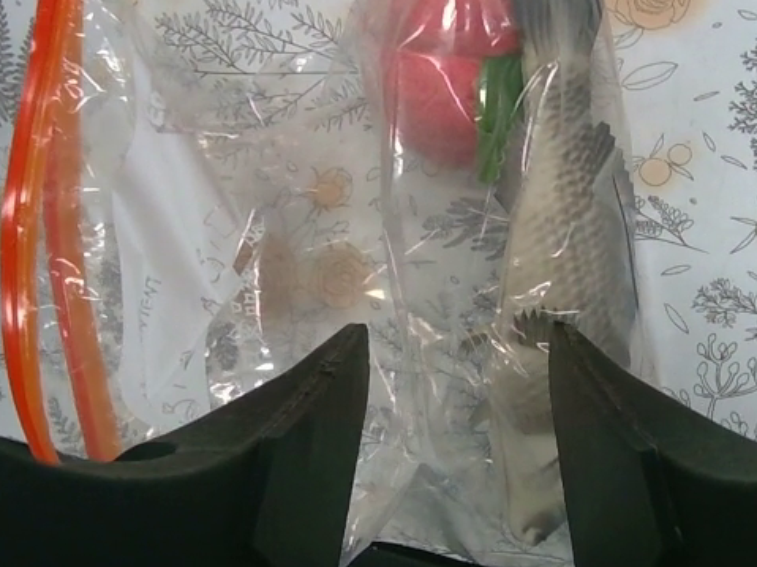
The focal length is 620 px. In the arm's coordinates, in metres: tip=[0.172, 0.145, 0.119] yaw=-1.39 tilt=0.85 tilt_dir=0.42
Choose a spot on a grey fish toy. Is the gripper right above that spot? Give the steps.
Grey fish toy: pixel (566, 272)
Spot straight below the gripper: (494, 316)
Offset right in the picture ≈ 0.021 m
Offset up in the picture ≈ 0.013 m
Picture right, in the arm's axes = (cos(yaw), sin(yaw)) = (cos(-1.39), sin(-1.39)) = (0.180, -0.984)
Picture up, in the arm's axes = (-sin(yaw), cos(yaw)) = (0.984, 0.180)
Move = offset right * picture right + offset up * picture up = 0.021 * (0.180, -0.984) + 0.013 * (0.984, 0.180) = (0.017, -0.018) m
New position = tip + move = (0.172, 0.145) + (0.017, -0.018) = (0.189, 0.127) m
Distance to move = sqrt(0.017^2 + (-0.018)^2) = 0.025 m
Lined up (within 0.02 m)? 0.025 >= 0.02, so no
